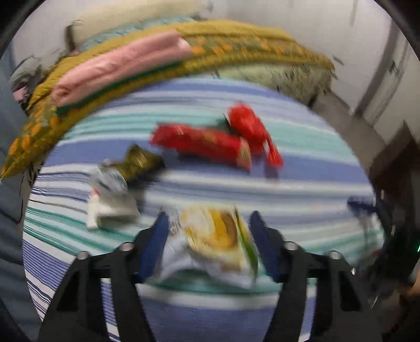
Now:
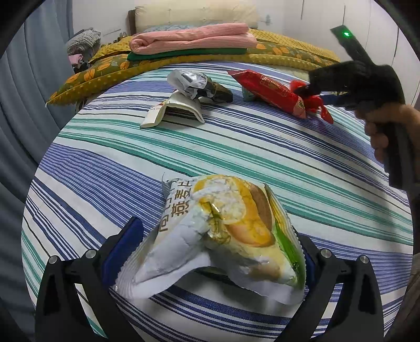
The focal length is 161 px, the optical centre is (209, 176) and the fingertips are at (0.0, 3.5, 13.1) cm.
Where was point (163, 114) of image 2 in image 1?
[99, 219]
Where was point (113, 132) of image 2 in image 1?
[67, 236]
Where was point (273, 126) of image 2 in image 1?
[213, 199]
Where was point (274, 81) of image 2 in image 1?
[207, 134]
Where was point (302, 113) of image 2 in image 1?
[247, 162]
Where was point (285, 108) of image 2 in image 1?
[226, 161]
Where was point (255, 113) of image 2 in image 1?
[193, 182]
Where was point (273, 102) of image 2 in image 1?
[211, 159]
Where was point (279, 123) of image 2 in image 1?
[219, 190]
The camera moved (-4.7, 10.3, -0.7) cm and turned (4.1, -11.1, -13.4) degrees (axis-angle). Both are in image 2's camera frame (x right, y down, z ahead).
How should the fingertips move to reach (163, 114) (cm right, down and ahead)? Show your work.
Match in image 1: (99, 219)
Lens distortion: too large to triangulate
Depth by eye ≈ 16.9 cm
Right of the camera ≈ -5.3 cm
Down from the camera ≈ -7.1 cm
From the fingertips = (right, down, depth) - fingertips = (-5.3, -7.1, 16.9) - (0.0, 3.5, 13.1) = (-5.3, -10.6, 3.8) cm
Between the fingers? no
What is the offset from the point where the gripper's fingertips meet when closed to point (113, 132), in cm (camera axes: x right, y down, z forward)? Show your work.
Match in image 1: (67, 236)
Lens distortion: too large to triangulate
Depth by eye ≈ 17.6 cm
Right of the camera ≈ -12.5 cm
Down from the camera ≈ -5.6 cm
From the fingertips = (right, down, depth) - fingertips = (-12.5, -5.6, 17.6) - (0.0, 3.5, 13.1) = (-12.5, -9.1, 4.5) cm
Between the fingers? no
